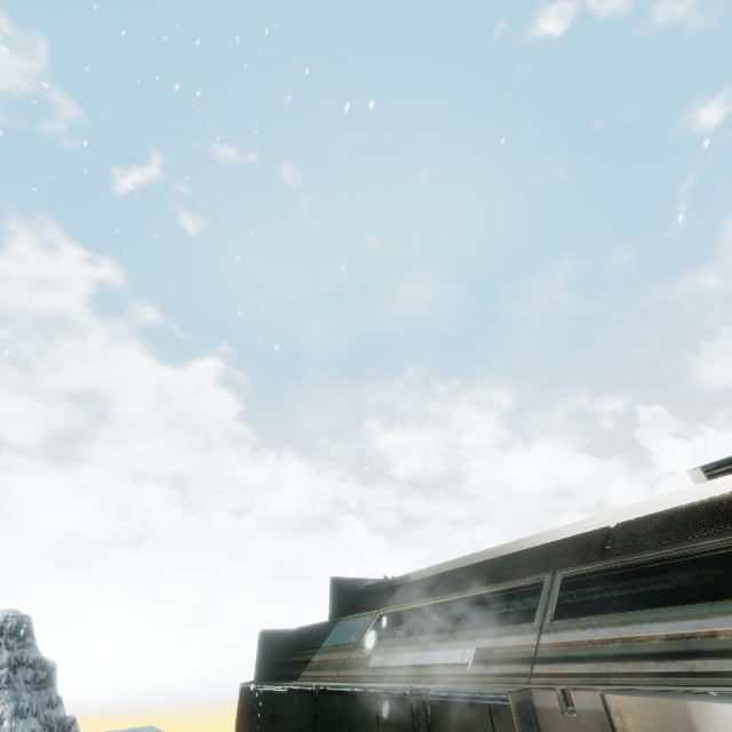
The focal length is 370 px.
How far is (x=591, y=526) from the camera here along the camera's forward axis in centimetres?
574

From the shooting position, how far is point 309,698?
543 cm

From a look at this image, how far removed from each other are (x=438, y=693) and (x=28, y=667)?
11.9 m

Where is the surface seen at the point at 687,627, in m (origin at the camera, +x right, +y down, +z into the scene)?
(2.35, 1.91, 2.67)

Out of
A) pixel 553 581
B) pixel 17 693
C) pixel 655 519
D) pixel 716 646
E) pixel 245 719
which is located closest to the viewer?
pixel 716 646

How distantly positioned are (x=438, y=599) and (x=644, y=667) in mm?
3127

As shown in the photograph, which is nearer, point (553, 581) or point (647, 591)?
point (553, 581)

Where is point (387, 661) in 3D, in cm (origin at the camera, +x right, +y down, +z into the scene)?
(29, 399, 495)

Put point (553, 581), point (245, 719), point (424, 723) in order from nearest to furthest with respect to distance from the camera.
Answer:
1. point (424, 723)
2. point (553, 581)
3. point (245, 719)

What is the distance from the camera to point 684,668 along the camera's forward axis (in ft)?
8.09

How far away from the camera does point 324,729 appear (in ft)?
16.2

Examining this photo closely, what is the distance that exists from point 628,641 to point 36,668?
542 inches

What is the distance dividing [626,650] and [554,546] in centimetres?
318

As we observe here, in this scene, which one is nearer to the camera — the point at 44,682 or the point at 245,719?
the point at 245,719

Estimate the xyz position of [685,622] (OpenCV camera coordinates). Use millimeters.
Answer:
(2364, 1899, 2707)

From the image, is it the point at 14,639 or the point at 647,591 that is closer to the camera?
the point at 647,591

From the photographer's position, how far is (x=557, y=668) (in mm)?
3119

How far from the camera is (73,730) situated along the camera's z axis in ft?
30.1

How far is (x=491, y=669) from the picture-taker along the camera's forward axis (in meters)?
3.60

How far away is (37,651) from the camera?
9945mm

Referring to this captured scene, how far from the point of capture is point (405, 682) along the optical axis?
4.25m

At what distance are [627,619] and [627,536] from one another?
2.19 metres

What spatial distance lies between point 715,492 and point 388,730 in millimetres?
4863
